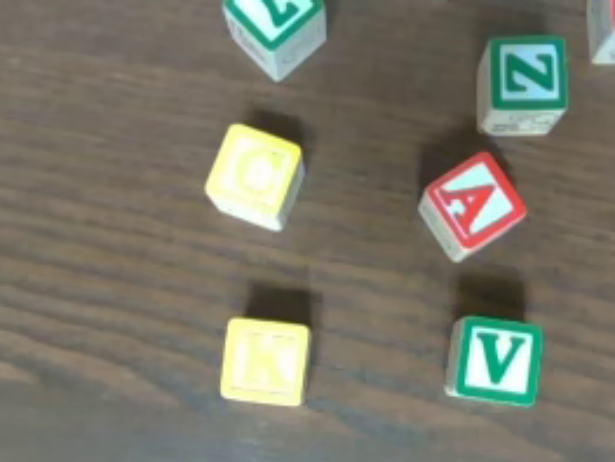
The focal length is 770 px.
The true width of the yellow block at (264,378) is 31 mm.
A straight line from the yellow cube at (259,172) to the red-lettered cube at (472,207) would be 82 mm long.
The depth of the yellow cube at (259,172) is 290 mm.
The yellow cube at (259,172) has a width of 33 mm.
From the look of it, the red-lettered cube at (472,207) is 288 mm from the camera.
The yellow block at (264,378) appears at a camera distance of 283 mm.
